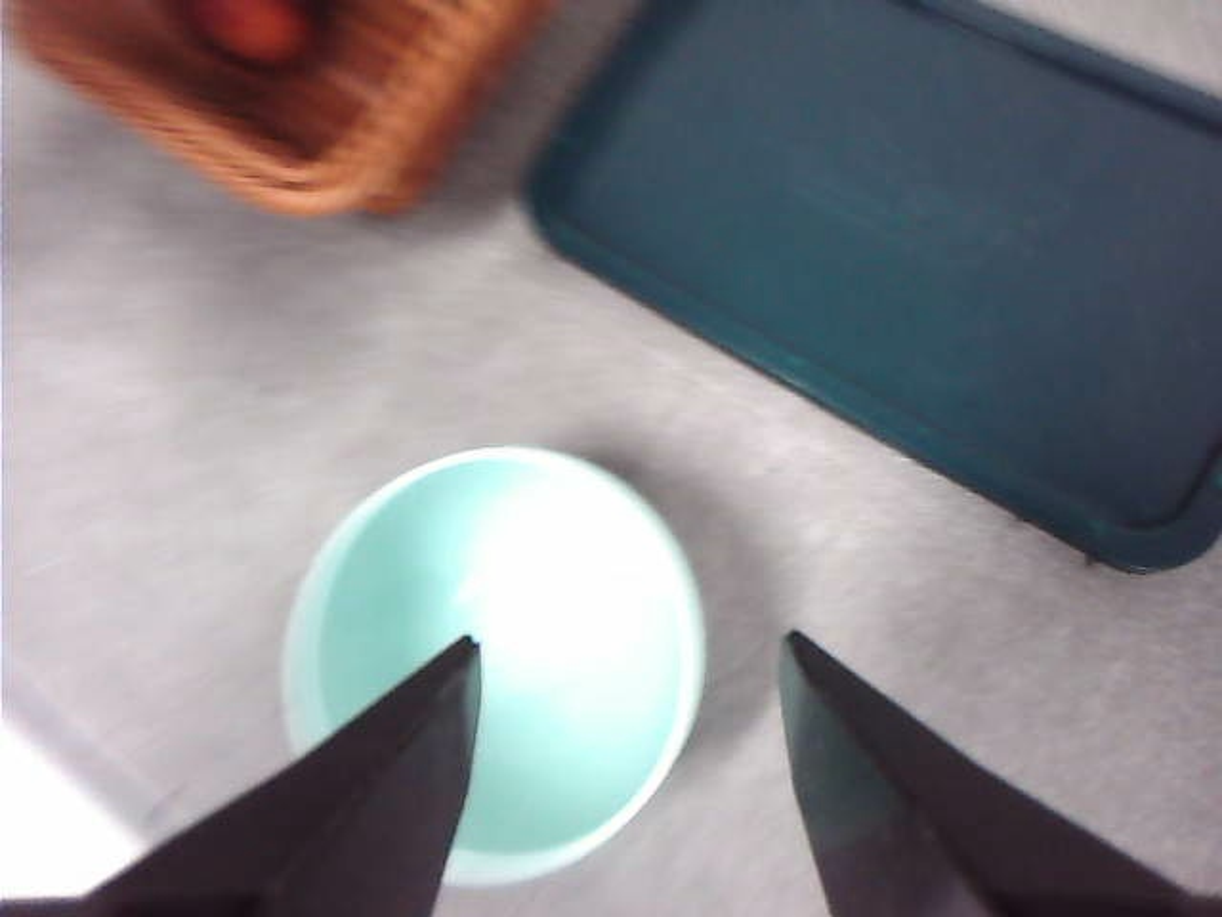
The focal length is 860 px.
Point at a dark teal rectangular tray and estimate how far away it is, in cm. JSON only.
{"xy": [936, 211], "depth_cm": 30.8}
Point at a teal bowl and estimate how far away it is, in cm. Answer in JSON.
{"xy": [527, 553], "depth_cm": 30.8}
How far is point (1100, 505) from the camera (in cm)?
27.5
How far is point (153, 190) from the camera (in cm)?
37.4
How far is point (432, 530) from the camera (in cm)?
27.9
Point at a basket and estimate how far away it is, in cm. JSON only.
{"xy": [298, 134], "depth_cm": 35.9}
